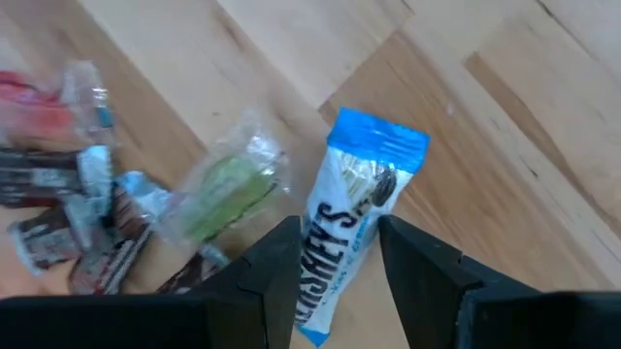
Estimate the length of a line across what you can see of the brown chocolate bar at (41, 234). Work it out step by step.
True size ≈ 2.5 cm
Edges: (35, 217), (54, 264)
Size in the image = √((54 - 35)² + (264 - 217)²) = 51 px
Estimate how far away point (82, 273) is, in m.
0.151
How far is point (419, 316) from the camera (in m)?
0.077
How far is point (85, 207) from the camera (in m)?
0.131
